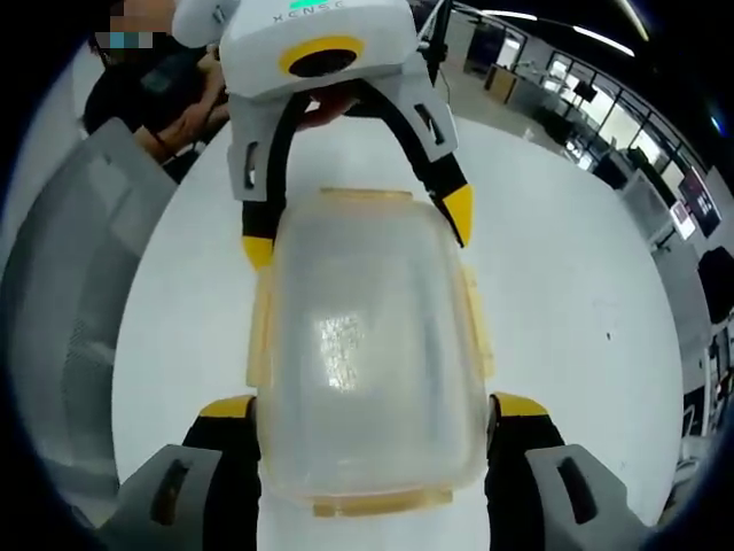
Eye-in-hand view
Question: Which is the more faraway one, the white table located at x=551, y=264 or the spot at x=252, y=261? Reply in plain English.
Answer: Of the white table located at x=551, y=264 and the spot at x=252, y=261, the one sitting further away is the white table located at x=551, y=264.

Question: Range to the round white worktop located at x=574, y=253? I need it in mm. A rough figure will do. Reply in plain English.
Answer: The camera sees the round white worktop located at x=574, y=253 at a depth of 270mm.

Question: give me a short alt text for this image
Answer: two grippers around a clear plastic box on a white table

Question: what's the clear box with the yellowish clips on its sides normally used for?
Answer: it's normally used for storing food or other small things with the lid clipped shut.

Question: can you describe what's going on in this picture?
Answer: two grippers with black and yellow fingers are positioned around a translucent plastic box on a white table. someone is sitting at the upper left, and an office-like room with windows and screens stretches out on the right. the view is curved, like it's from a fisheye lens.

